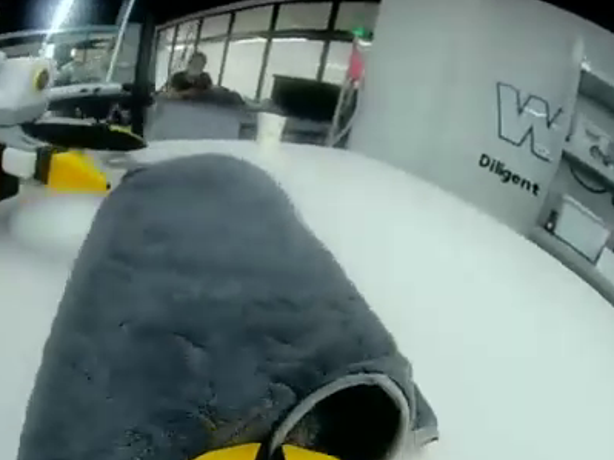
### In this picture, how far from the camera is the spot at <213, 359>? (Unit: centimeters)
Estimated at 12.7 cm.

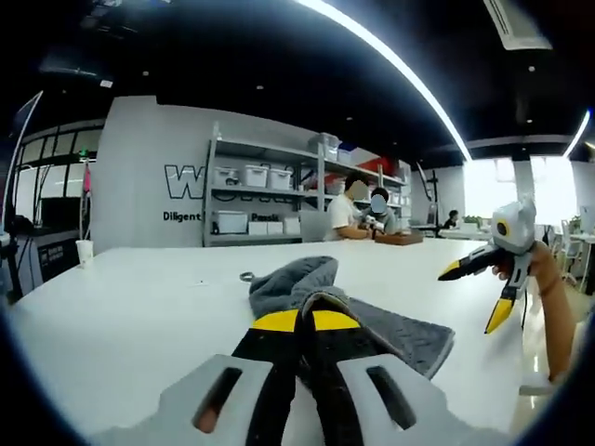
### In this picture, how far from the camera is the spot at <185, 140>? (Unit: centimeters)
Estimated at 226.1 cm.

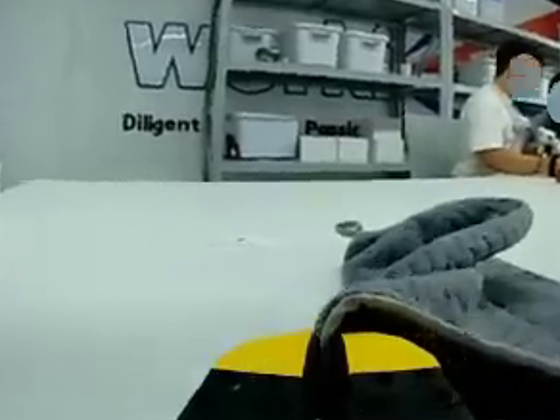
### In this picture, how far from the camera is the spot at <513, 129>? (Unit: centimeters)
Estimated at 150.3 cm.

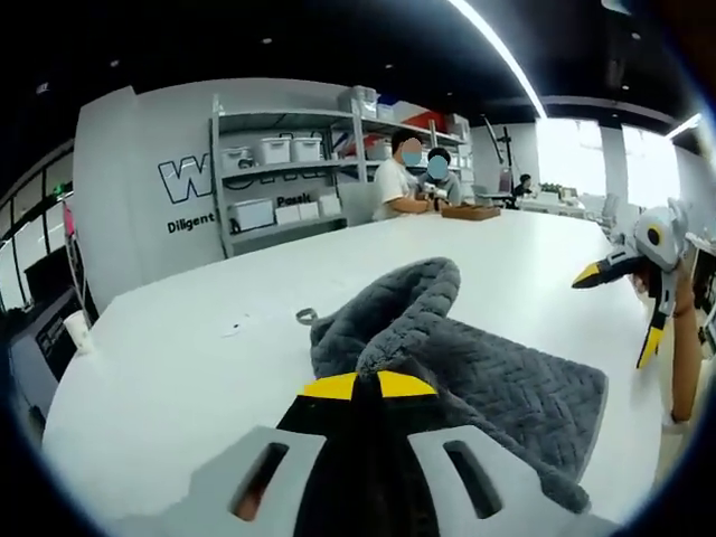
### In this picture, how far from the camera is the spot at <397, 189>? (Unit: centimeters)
Estimated at 146.9 cm.

